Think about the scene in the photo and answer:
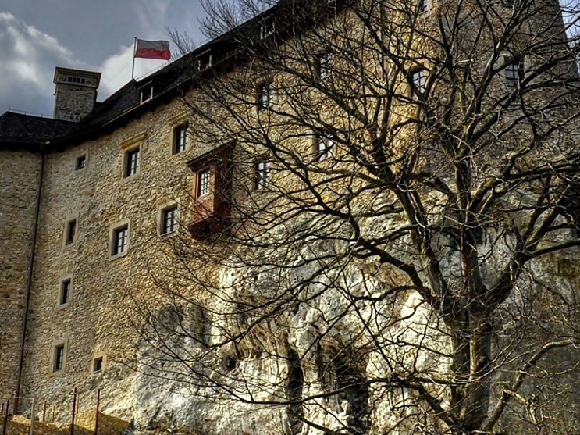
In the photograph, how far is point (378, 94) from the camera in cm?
1593

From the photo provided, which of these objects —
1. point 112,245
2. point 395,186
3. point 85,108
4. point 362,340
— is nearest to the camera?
point 395,186

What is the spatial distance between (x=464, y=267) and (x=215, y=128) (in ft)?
43.4

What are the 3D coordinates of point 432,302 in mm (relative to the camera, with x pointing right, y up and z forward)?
(1812, -1083, 15373)

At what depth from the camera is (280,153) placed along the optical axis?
19.3 meters

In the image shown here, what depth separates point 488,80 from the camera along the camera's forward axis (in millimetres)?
16068

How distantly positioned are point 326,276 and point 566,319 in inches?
155

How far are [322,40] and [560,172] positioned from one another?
13.0ft

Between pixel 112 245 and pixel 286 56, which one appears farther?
pixel 112 245

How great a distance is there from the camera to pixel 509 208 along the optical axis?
1736 centimetres

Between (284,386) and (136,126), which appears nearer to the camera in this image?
(284,386)

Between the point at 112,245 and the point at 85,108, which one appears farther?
the point at 85,108

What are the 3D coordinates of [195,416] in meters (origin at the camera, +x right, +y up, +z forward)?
(-1.97, -4.13, 24.94)

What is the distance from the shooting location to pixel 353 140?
726 inches

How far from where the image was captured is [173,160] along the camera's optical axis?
30.4 meters

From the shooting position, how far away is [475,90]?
16193 millimetres

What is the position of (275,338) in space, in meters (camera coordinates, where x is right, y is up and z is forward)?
(-0.29, -2.31, 22.99)

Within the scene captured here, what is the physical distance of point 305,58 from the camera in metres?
17.0

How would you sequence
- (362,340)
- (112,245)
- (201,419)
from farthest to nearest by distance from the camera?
1. (112,245)
2. (201,419)
3. (362,340)

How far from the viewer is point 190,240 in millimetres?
27420

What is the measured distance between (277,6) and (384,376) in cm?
642

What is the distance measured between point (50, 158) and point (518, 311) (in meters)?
19.5

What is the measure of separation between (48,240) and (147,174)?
150 inches
